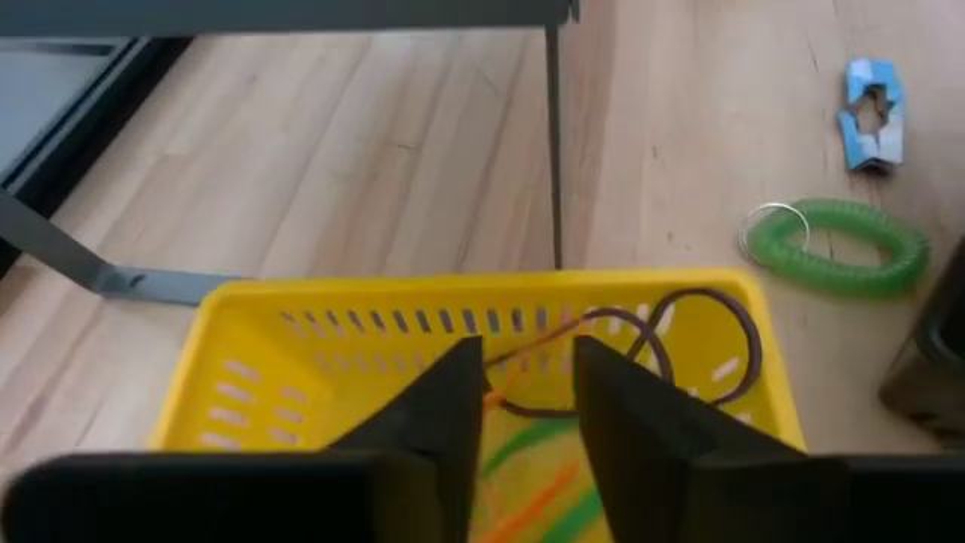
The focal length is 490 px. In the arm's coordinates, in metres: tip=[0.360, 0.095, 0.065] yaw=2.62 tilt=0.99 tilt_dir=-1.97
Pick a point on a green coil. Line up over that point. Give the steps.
Green coil: pixel (834, 249)
Spot straight below the gripper: (552, 445)
Offset right in the picture: about 0.113 m
Offset up in the picture: about 0.067 m
Picture right, in the arm's axes = (cos(yaw), sin(yaw)) = (cos(2.62), sin(2.62)) = (-0.867, 0.498)
Picture up, in the arm's axes = (-sin(yaw), cos(yaw)) = (-0.498, -0.867)
Move = offset right * picture right + offset up * picture up = 0.113 * (-0.867, 0.498) + 0.067 * (-0.498, -0.867) = (-0.131, -0.002) m
New position = tip + move = (0.360, 0.095) + (-0.131, -0.002) = (0.229, 0.093) m
Length of the move = sqrt((-0.131)^2 + (-0.002)^2) = 0.131 m
Lined up to begin with (within 0.02 m)? 0.131 >= 0.02, so no
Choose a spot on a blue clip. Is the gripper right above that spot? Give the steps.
Blue clip: pixel (872, 113)
Spot straight below the gripper: (552, 445)
Offset right in the picture: about 0.153 m
Offset up in the picture: about 0.135 m
Picture right, in the arm's axes = (cos(yaw), sin(yaw)) = (cos(2.62), sin(2.62)) = (-0.867, 0.498)
Picture up, in the arm's axes = (-sin(yaw), cos(yaw)) = (-0.498, -0.867)
Move = offset right * picture right + offset up * picture up = 0.153 * (-0.867, 0.498) + 0.135 * (-0.498, -0.867) = (-0.200, -0.041) m
New position = tip + move = (0.360, 0.095) + (-0.200, -0.041) = (0.160, 0.054) m
Length of the move = sqrt((-0.200)^2 + (-0.041)^2) = 0.204 m
Lined up (within 0.02 m)? 0.204 >= 0.02, so no
